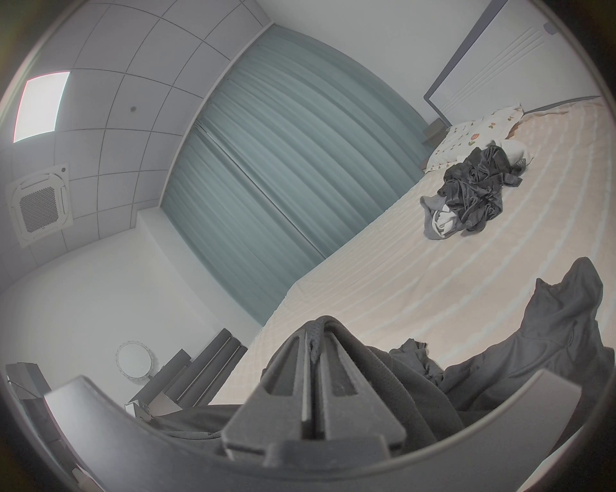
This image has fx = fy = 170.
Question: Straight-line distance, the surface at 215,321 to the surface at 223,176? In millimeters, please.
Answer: Around 2017 millimeters

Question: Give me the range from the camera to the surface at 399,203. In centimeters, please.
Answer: Around 105.6 centimeters

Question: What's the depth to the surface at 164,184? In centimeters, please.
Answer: Around 214.3 centimeters

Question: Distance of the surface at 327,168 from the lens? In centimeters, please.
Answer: Around 152.4 centimeters

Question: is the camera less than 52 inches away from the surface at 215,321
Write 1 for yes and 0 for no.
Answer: 0

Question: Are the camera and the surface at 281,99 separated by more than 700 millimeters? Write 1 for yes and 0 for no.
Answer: 1

